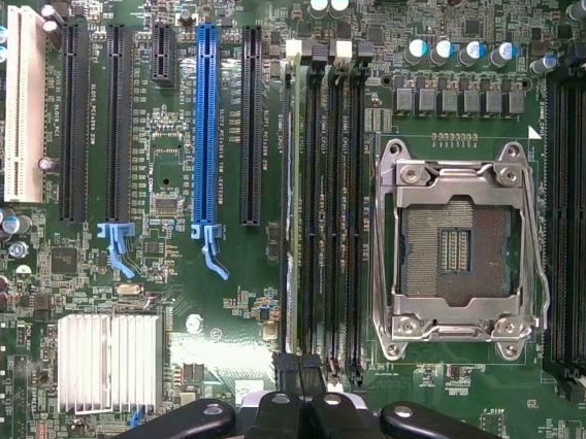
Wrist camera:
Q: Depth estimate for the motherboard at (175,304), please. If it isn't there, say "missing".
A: 0.188 m
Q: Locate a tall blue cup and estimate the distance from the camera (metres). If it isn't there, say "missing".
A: missing
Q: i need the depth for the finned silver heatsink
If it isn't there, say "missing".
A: 0.179 m
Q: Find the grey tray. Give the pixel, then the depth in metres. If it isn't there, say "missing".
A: missing
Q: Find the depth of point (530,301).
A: 0.192 m
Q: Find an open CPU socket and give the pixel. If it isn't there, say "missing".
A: (456,247)
